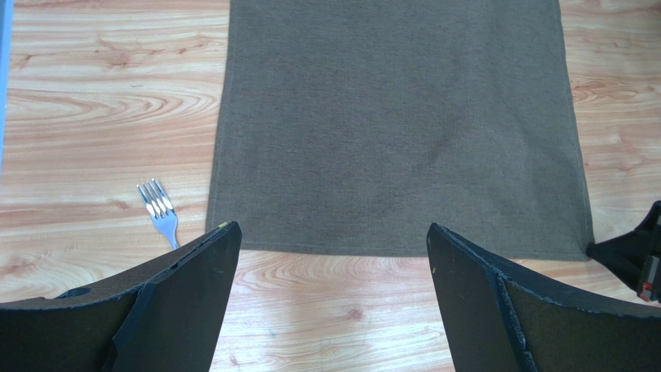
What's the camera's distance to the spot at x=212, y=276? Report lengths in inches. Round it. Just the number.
5
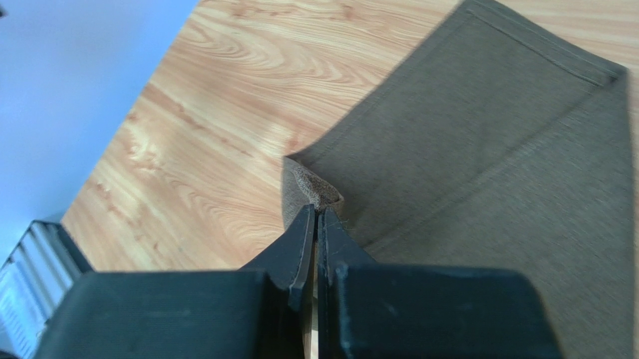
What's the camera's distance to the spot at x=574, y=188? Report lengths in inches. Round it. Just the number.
10
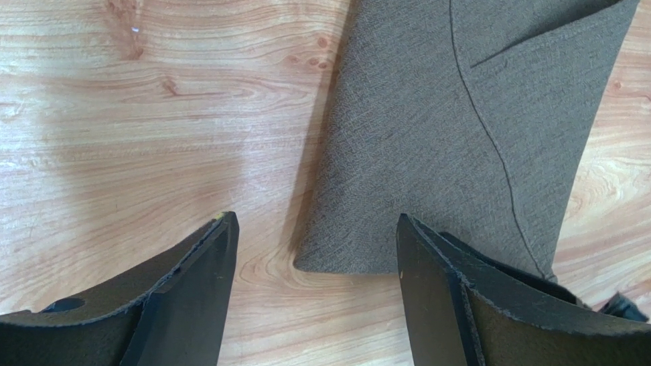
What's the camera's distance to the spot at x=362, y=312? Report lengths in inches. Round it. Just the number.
10
